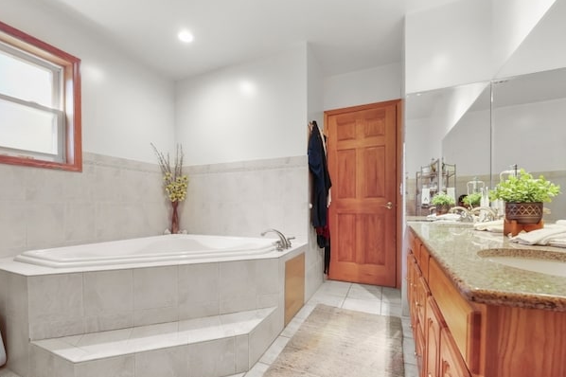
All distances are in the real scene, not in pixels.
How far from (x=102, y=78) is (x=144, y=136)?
65 cm

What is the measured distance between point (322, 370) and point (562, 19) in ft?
7.30

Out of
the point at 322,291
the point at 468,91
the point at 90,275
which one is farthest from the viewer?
the point at 322,291

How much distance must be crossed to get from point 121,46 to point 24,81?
910mm

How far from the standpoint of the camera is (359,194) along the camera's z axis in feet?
9.64

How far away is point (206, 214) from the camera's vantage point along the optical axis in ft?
9.58

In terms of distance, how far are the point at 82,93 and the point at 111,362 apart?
2188mm

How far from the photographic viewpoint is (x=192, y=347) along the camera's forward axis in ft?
4.39

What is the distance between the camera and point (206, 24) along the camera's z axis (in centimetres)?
217

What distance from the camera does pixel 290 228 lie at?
8.24ft

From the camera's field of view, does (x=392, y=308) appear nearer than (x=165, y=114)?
Yes

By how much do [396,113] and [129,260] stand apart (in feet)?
9.55

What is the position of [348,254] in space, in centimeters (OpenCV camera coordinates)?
(81, 81, 298)

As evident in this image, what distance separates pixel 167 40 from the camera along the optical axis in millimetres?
2370

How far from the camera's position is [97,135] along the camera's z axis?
2.27 m

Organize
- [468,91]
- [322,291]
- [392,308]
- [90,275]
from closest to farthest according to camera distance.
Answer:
[90,275] → [468,91] → [392,308] → [322,291]

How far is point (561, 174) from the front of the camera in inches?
51.1

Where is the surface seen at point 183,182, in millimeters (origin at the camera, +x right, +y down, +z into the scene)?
(-1243, -75, 2978)

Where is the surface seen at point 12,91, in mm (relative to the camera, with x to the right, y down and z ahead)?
(-2100, -752, 1844)

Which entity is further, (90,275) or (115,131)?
(115,131)

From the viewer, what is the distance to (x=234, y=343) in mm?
1410

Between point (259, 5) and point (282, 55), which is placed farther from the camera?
point (282, 55)

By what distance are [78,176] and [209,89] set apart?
165 cm
